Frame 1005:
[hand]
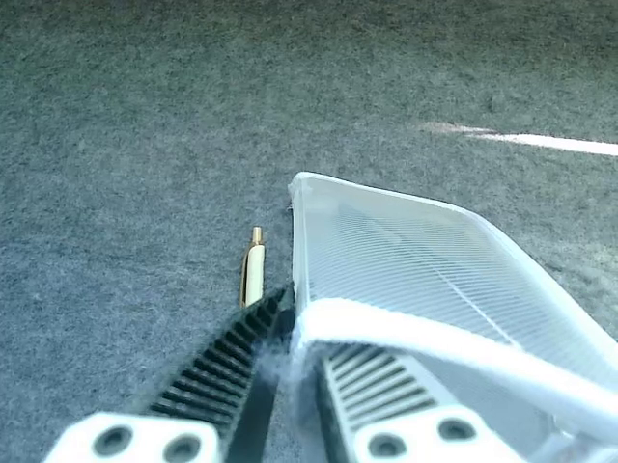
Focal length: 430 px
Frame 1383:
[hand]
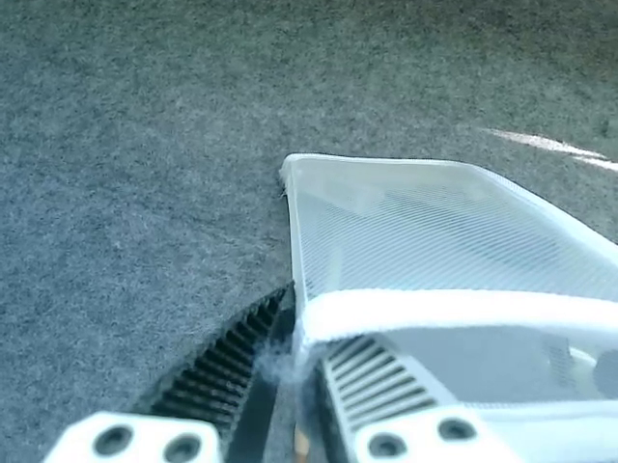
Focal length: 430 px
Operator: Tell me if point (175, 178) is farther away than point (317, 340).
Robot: yep
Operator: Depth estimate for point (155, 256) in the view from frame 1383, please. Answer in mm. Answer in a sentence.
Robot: Point (155, 256) in the view from frame 1383 sits about 270 millimeters away.
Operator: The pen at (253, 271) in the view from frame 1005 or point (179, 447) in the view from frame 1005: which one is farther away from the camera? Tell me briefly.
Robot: the pen at (253, 271) in the view from frame 1005
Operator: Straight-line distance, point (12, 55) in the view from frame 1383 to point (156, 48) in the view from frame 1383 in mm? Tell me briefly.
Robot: approx 105 millimeters
